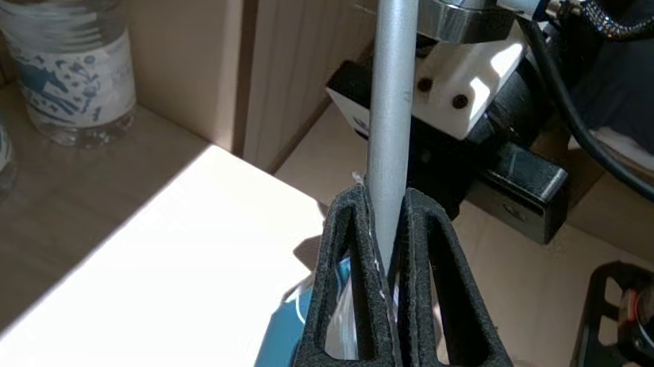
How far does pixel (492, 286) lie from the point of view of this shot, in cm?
124.2 cm
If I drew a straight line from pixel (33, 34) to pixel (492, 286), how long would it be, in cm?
115.6 cm
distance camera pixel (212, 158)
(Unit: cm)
37.3 cm
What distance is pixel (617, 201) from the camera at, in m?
1.335 m
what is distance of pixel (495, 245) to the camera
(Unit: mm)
1330 mm
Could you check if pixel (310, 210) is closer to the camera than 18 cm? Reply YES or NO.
NO
